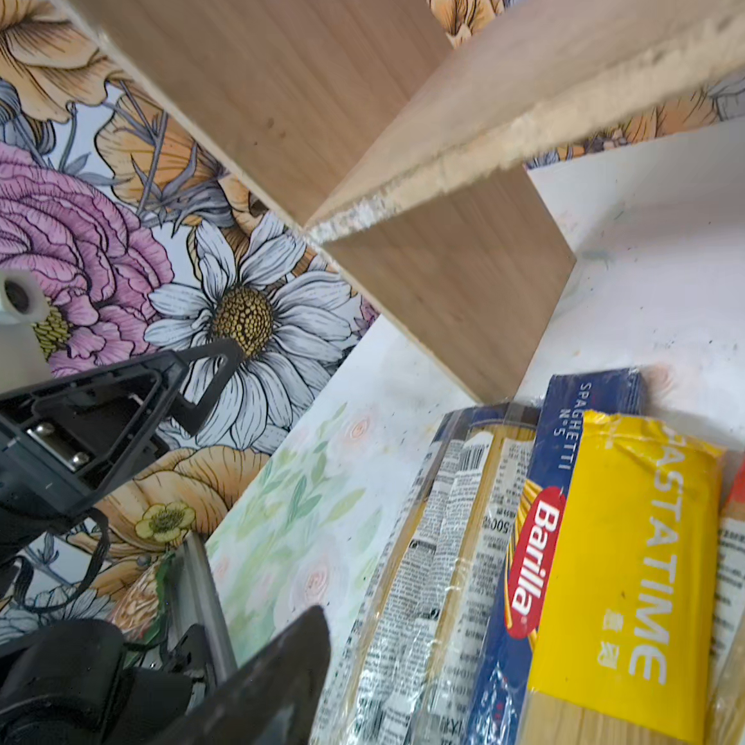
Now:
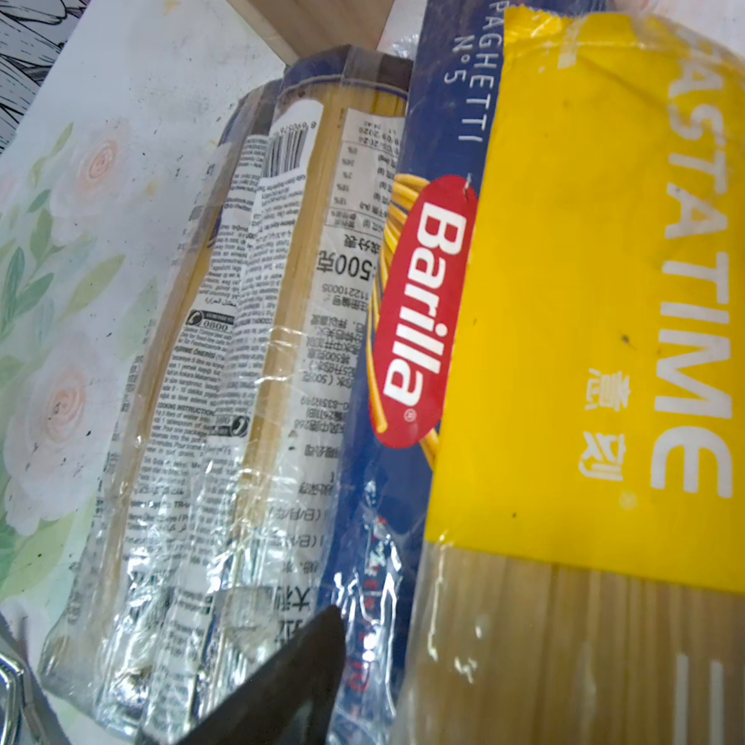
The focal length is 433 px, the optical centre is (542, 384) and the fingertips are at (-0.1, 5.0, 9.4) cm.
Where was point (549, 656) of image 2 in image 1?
out of view
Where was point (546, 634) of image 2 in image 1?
[577, 743]
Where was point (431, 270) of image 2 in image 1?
[540, 539]
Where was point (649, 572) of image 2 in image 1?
[624, 717]
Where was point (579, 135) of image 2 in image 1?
[611, 485]
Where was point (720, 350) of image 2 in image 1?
[667, 607]
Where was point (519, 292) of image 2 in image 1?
[578, 564]
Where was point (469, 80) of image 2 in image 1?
[566, 434]
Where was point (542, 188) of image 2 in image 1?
[592, 510]
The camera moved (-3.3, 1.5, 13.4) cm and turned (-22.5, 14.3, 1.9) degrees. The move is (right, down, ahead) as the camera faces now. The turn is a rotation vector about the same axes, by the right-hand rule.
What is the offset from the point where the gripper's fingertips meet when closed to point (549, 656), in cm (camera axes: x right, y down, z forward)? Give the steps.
Match in image 1: out of view, so can't triangulate
Estimated depth ≈ 8.3 cm
Right of the camera ≈ 0.1 cm
Down from the camera ≈ 4.8 cm
From the fingertips = (right, down, depth) - fingertips = (0.1, 4.8, 8.3) - (-0.1, 5.0, 9.4) = (0.2, -0.2, -1.1) cm
If I closed now, would that point be between the fingertips? yes
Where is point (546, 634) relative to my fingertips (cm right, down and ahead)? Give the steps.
Match in image 1: (577, 743)
Lens distortion: small, but non-square pixels can throw off triangulation
Estimated depth ≈ 8.3 cm
Right of the camera ≈ 0.1 cm
Down from the camera ≈ 4.5 cm
From the fingertips = (right, down, depth) - fingertips = (0.1, 4.5, 8.3) - (-0.1, 5.0, 9.4) = (0.2, -0.5, -1.1) cm
If I closed now, would that point be between the fingertips? yes
